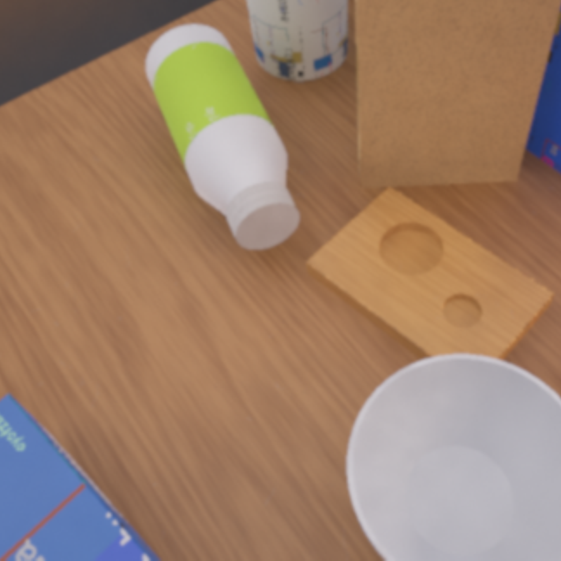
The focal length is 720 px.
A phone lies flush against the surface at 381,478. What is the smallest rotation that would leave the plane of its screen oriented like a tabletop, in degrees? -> 54°
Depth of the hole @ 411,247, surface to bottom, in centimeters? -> 0.6 centimeters
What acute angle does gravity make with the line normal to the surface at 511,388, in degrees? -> 74°
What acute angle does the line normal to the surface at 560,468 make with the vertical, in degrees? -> 65°
